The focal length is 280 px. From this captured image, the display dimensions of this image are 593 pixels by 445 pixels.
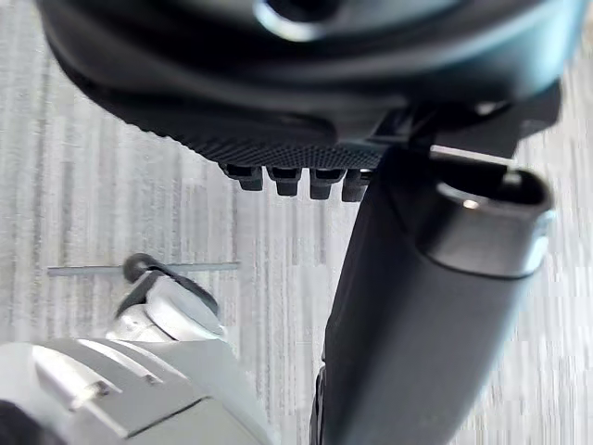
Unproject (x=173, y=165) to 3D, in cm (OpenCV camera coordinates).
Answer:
(-27.4, -14.7, 56.3)

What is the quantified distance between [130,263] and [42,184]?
0.198m

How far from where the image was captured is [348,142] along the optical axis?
0.052 meters

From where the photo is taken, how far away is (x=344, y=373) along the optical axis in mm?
61

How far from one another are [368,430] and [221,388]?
189 millimetres

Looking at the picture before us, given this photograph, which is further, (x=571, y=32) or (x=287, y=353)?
(x=287, y=353)

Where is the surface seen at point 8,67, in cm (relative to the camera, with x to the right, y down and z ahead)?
(-53.0, -30.1, 46.5)

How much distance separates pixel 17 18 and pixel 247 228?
568 mm

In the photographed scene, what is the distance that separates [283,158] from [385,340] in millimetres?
47

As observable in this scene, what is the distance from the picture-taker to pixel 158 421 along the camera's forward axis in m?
0.132

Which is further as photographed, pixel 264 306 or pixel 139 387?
pixel 264 306

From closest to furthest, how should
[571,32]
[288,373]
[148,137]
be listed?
[571,32] < [148,137] < [288,373]

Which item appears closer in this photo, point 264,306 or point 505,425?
point 264,306

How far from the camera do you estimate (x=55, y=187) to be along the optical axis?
486 mm

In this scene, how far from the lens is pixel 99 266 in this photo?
505 millimetres

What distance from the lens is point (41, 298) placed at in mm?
470

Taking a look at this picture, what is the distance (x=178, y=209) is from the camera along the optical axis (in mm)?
561

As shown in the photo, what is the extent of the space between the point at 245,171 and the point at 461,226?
0.088 metres

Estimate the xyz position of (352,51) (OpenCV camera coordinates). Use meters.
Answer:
(0.006, -0.027, 0.040)

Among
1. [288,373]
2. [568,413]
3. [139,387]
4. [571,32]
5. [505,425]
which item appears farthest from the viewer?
[568,413]

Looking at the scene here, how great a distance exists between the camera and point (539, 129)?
0.152ft

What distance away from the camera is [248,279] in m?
0.611

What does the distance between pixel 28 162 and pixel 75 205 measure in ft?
0.334
